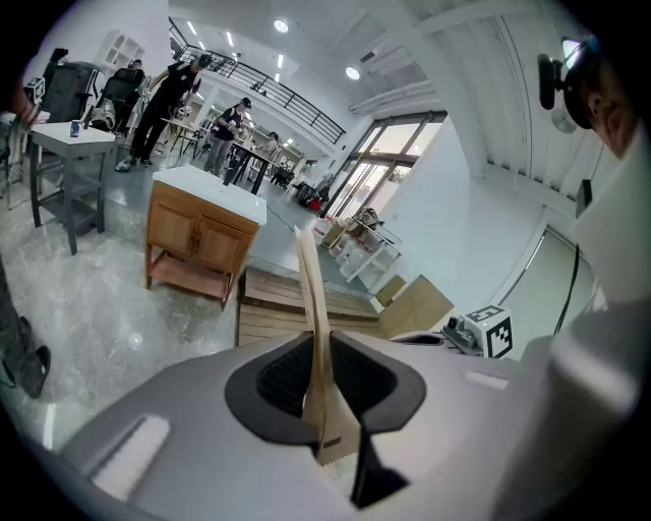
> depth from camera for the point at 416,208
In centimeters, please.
228
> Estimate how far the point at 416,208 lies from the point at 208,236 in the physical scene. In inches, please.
110
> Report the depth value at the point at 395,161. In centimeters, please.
332
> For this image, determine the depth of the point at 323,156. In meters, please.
6.00
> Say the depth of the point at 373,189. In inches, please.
142
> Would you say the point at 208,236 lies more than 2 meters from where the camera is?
no
